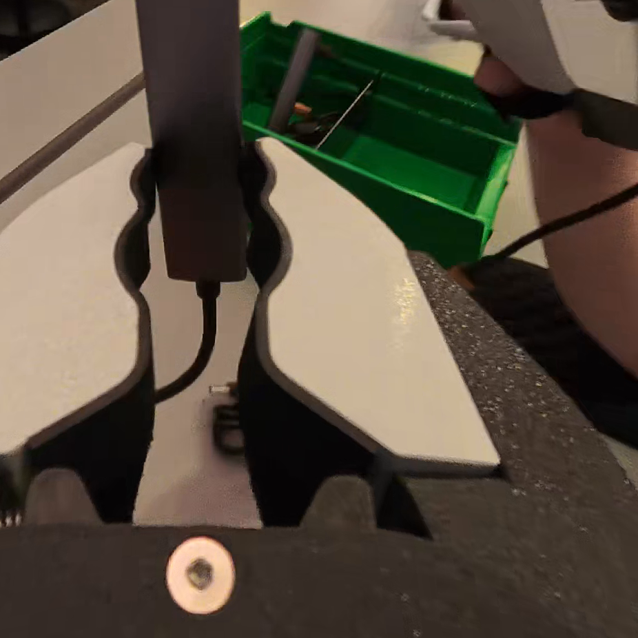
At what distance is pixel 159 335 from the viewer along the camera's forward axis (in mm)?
414

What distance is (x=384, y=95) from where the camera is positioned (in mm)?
580

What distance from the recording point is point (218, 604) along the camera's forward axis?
0.055m

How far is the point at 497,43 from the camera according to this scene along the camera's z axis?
159mm

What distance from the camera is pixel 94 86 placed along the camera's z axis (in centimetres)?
57.9

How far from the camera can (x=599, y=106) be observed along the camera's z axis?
181mm

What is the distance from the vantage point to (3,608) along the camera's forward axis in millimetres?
50

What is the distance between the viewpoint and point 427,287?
93mm

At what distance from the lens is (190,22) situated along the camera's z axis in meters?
0.098

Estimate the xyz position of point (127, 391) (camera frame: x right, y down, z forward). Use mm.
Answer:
(-24, 9, 70)

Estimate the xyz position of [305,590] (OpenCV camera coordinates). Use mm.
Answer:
(-2, 22, 56)
